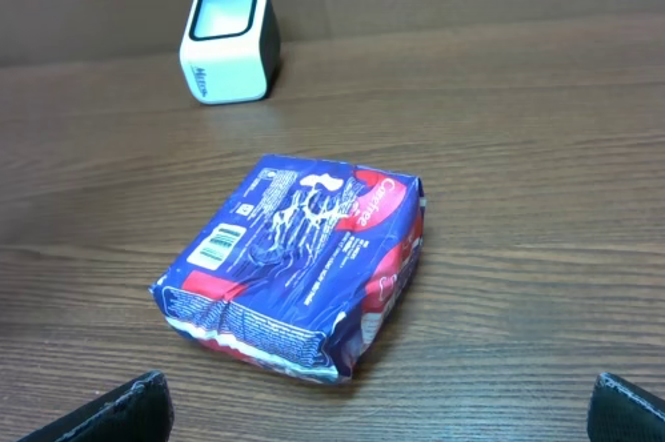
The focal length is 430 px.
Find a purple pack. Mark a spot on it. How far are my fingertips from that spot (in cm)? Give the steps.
Where the fingertips would meet: at (376, 396), depth ≈ 9.5 cm
Purple pack: at (279, 290), depth ≈ 21.6 cm
Forward = object depth - fingertip depth = 21.6 - 9.5 = 12.1 cm
Right of the fingertips ≈ -4.9 cm
Down from the fingertips ≈ -0.8 cm
Distance = √(forward² + right² + down²) = √(12.1² + (-4.9)² + (-0.8)²) = 13.1 cm
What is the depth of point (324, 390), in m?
0.237
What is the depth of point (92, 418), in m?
0.071
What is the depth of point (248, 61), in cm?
44.8
